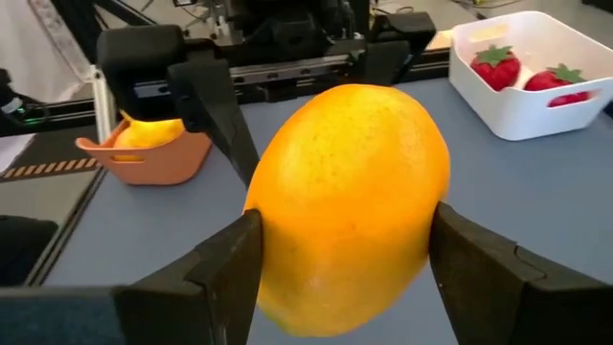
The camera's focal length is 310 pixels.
Query: The red strawberry seen at (x=496, y=66): how wide (mm)? Roughly is fine. Spell it out.
Result: fifty-nine millimetres
Query: Camera distance of the red strawberry seen at (x=496, y=66) (mm)? Roughly is fine. Spell it out.
Result: four hundred sixteen millimetres
